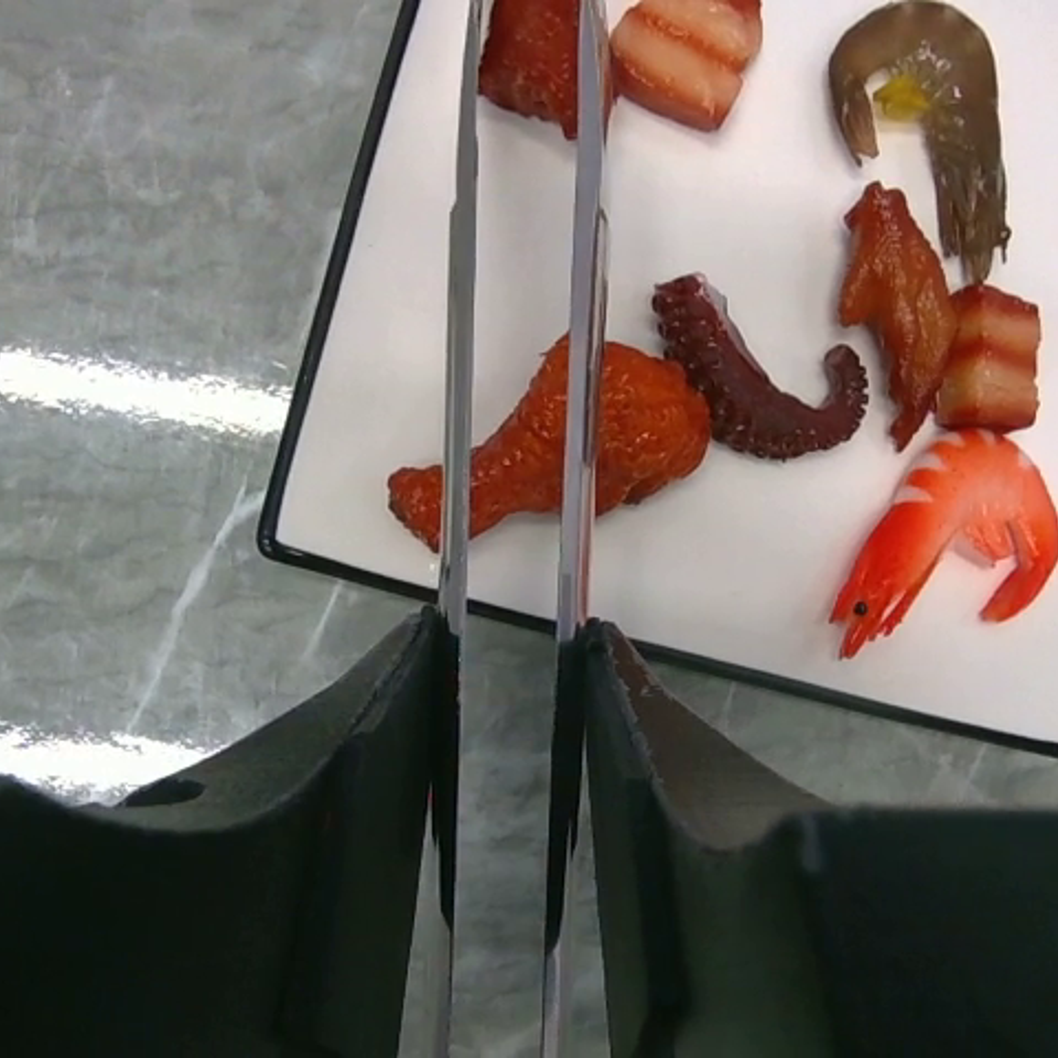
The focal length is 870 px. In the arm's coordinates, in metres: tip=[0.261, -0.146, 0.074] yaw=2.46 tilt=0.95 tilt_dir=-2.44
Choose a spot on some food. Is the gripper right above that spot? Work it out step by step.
Food: at (759, 419)
Going straight down, the gripper lands at: (472, 621)
Gap right in the image ~ 0.066 m
Gap up in the image ~ 0.047 m
Image right, in the arm's axes = (cos(yaw), sin(yaw)) = (cos(2.46), sin(2.46)) = (-0.777, 0.630)
Image up, in the arm's axes = (-sin(yaw), cos(yaw)) = (-0.630, -0.777)
Move = gap right * image right + gap up * image up = 0.066 * (-0.777, 0.630) + 0.047 * (-0.630, -0.777) = (-0.081, 0.005) m
Goal = tip + move = (0.261, -0.146) + (-0.081, 0.005) = (0.180, -0.141) m
Length of the move = sqrt((-0.081)**2 + 0.005**2) = 0.081 m
Lined up (within 0.02 m)? 0.081 >= 0.02, so no
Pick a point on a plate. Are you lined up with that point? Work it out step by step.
Plate: at (719, 571)
Going straight down, the gripper lands at: (472, 621)
Gap right in the image ~ 0.062 m
Gap up in the image ~ 0.011 m
Image right, in the arm's axes = (cos(yaw), sin(yaw)) = (cos(2.46), sin(2.46)) = (-0.777, 0.630)
Image up, in the arm's axes = (-sin(yaw), cos(yaw)) = (-0.630, -0.777)
Move = gap right * image right + gap up * image up = 0.062 * (-0.777, 0.630) + 0.011 * (-0.630, -0.777) = (-0.055, 0.031) m
Goal = tip + move = (0.261, -0.146) + (-0.055, 0.031) = (0.206, -0.115) m
Length of the move = sqrt((-0.055)**2 + 0.031**2) = 0.063 m
Lined up (within 0.02 m)? 0.063 >= 0.02, so no
